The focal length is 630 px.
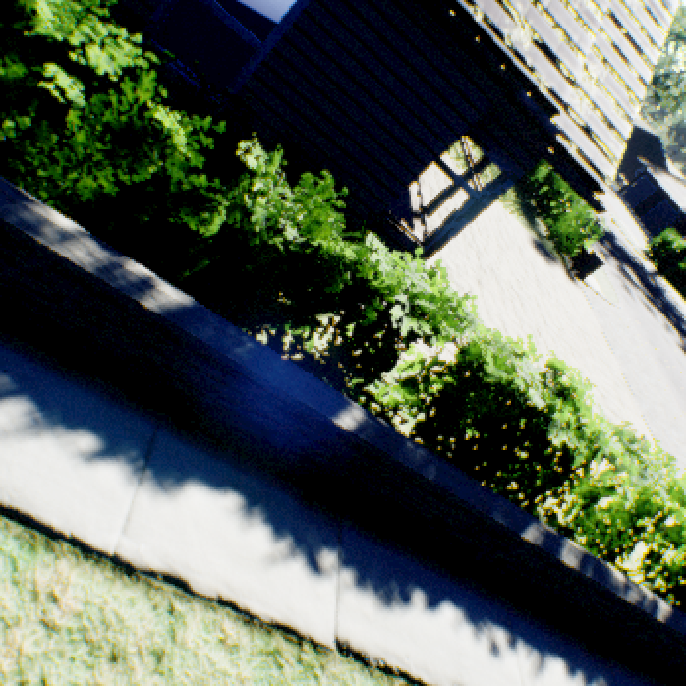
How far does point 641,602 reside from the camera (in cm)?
698

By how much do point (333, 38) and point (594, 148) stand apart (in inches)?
128

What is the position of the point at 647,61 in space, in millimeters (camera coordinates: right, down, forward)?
(3936, -3635, 7540)

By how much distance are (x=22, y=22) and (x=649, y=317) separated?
2594cm

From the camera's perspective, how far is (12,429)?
411cm

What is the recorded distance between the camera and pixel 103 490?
4273mm

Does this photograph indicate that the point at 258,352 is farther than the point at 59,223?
Yes

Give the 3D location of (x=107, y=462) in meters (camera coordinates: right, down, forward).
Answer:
(-1.54, 0.77, 4.40)

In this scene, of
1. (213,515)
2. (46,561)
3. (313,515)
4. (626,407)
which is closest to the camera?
(46,561)

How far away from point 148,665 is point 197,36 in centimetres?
926

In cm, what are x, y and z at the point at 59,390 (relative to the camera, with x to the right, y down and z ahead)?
(-189, 30, 448)

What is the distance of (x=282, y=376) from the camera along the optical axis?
499 centimetres

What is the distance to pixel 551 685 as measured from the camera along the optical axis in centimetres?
622

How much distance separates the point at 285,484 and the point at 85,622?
76.4 inches

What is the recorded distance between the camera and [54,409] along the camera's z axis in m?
4.37

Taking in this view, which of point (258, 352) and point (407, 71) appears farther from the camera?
point (407, 71)

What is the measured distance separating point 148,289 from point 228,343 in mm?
688

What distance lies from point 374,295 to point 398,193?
8.55ft

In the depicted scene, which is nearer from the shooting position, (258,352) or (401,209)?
(258,352)

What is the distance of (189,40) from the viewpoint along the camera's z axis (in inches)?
382

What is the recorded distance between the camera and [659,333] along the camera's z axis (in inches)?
967

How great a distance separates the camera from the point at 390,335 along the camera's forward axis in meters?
5.45

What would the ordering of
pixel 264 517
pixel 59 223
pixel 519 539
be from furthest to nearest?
pixel 519 539 > pixel 264 517 > pixel 59 223
